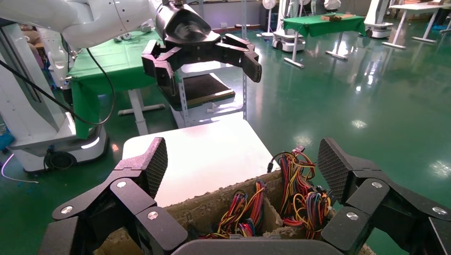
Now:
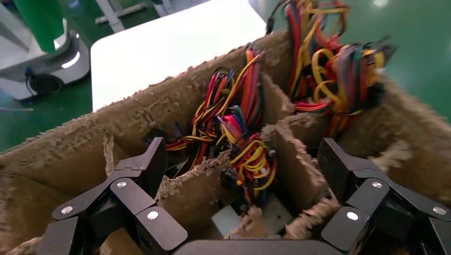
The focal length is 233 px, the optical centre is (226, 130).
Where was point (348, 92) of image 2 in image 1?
[313, 218]
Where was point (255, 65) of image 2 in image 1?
[261, 193]
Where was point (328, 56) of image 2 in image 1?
[303, 193]
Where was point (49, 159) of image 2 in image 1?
[121, 238]
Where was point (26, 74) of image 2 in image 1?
[48, 150]
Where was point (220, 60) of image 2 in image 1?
[240, 186]
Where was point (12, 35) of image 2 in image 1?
[50, 117]
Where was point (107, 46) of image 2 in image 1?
[137, 144]
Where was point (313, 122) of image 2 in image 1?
[294, 234]
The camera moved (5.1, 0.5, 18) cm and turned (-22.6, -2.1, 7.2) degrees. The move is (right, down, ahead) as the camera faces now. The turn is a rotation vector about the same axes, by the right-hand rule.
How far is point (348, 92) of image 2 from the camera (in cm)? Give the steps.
Same point in image 1: (313, 218)
Lens distortion: small
With the camera's turn undone = (313, 218) rotated by (22.6, 2.1, -7.2) degrees = (322, 112)
Disparity in x = 322 - 348 = -26 px
Pixels from centre = 322 - 226 = 96 px
Depth = (focal length * move right - pixels from centre * move ahead) / disparity = (233 * 5.1 - 96 * 18) / (-26) = (1188.3 - 1728) / (-26) = -539.7 / (-26) = 20.8 cm
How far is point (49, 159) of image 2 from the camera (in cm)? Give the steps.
Same point in image 1: (121, 238)
Lens distortion: small
With the camera's turn undone = (121, 238) rotated by (22.6, 2.1, -7.2) degrees = (148, 149)
Disparity in x = 148 - 49 = 99 px
Pixels from centre = 148 - 226 = -78 px
Depth = (focal length * move right - pixels from centre * move ahead) / disparity = (233 * 5.1 - (-78) * 18) / 99 = (1188.3 - (-1404)) / 99 = 2592.3 / 99 = 26.2 cm
